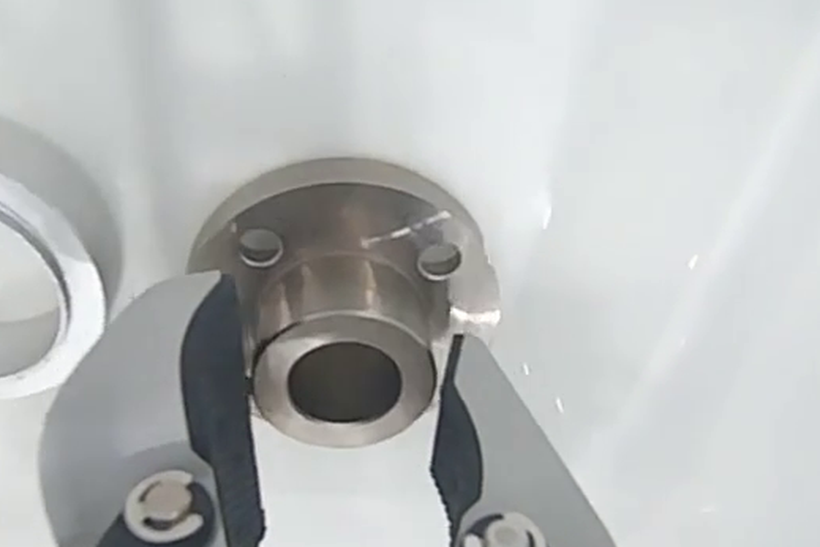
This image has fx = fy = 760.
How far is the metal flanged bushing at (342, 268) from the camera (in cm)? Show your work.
True size: about 4.7 cm
Edges: (293, 165), (415, 420)
Apparent size = sqrt((415 - 293)^2 + (420 - 165)^2) = 283 px
Distance = focal length * true size / apparent size = 760 * 4.7 / 283 = 12.6 cm
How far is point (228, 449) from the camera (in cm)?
10.7
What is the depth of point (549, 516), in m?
0.10
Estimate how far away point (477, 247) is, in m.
0.13
